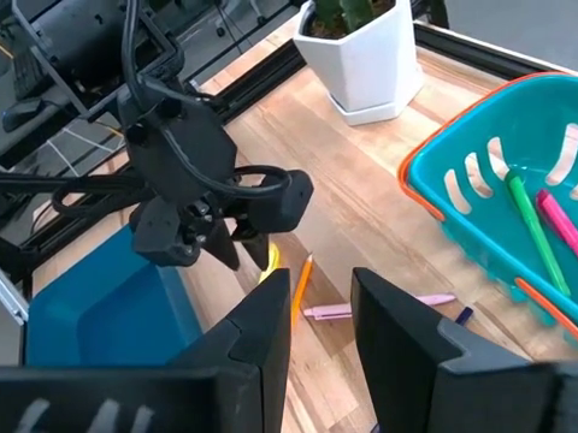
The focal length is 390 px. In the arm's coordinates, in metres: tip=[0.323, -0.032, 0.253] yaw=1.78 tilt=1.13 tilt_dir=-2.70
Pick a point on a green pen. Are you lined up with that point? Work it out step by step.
Green pen: pixel (514, 184)
Going straight down, the gripper lands: below the image
Gap right in the image ~ 0.113 m
Gap up in the image ~ 0.213 m
Image right, in the arm's axes = (cos(yaw), sin(yaw)) = (cos(1.78), sin(1.78)) = (-0.208, 0.978)
Image up, in the arm's axes = (-sin(yaw), cos(yaw)) = (-0.978, -0.208)
Move = gap right * image right + gap up * image up = 0.113 * (-0.208, 0.978) + 0.213 * (-0.978, -0.208) = (-0.232, 0.066) m
Target = tip + move = (0.323, -0.032) + (-0.232, 0.066) = (0.091, 0.034) m
Distance to move = sqrt((-0.232)**2 + 0.066**2) = 0.241 m
Lined up (within 0.02 m)? 0.241 >= 0.02, so no
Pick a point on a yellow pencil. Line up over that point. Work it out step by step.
Yellow pencil: pixel (308, 262)
Going straight down, the gripper lands: below the image
Gap right in the image ~ -0.108 m
Gap up in the image ~ 0.193 m
Image right, in the arm's axes = (cos(yaw), sin(yaw)) = (cos(1.78), sin(1.78)) = (-0.208, 0.978)
Image up, in the arm's axes = (-sin(yaw), cos(yaw)) = (-0.978, -0.208)
Move = gap right * image right + gap up * image up = -0.108 * (-0.208, 0.978) + 0.193 * (-0.978, -0.208) = (-0.166, -0.146) m
Target = tip + move = (0.323, -0.032) + (-0.166, -0.146) = (0.157, -0.178) m
Distance to move = sqrt((-0.166)**2 + (-0.146)**2) = 0.221 m
Lined up to begin with (within 0.02 m)? 0.221 >= 0.02, so no
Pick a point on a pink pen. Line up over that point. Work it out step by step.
Pink pen: pixel (552, 211)
Going straight down, the gripper lands: below the image
Gap right in the image ~ 0.131 m
Gap up in the image ~ 0.176 m
Image right, in the arm's axes = (cos(yaw), sin(yaw)) = (cos(1.78), sin(1.78)) = (-0.208, 0.978)
Image up, in the arm's axes = (-sin(yaw), cos(yaw)) = (-0.978, -0.208)
Move = gap right * image right + gap up * image up = 0.131 * (-0.208, 0.978) + 0.176 * (-0.978, -0.208) = (-0.199, 0.092) m
Target = tip + move = (0.323, -0.032) + (-0.199, 0.092) = (0.124, 0.060) m
Distance to move = sqrt((-0.199)**2 + 0.092**2) = 0.219 m
Lined up to begin with (within 0.02 m)? 0.219 >= 0.02, so no
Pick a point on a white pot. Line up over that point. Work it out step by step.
White pot: pixel (365, 66)
Going straight down, the gripper lands: below the image
Gap right in the image ~ 0.011 m
Gap up in the image ~ 0.375 m
Image right, in the arm's axes = (cos(yaw), sin(yaw)) = (cos(1.78), sin(1.78)) = (-0.208, 0.978)
Image up, in the arm's axes = (-sin(yaw), cos(yaw)) = (-0.978, -0.208)
Move = gap right * image right + gap up * image up = 0.011 * (-0.208, 0.978) + 0.375 * (-0.978, -0.208) = (-0.369, -0.067) m
Target = tip + move = (0.323, -0.032) + (-0.369, -0.067) = (-0.046, -0.099) m
Distance to move = sqrt((-0.369)**2 + (-0.067)**2) = 0.375 m
Lined up to begin with (within 0.02 m)? 0.375 >= 0.02, so no
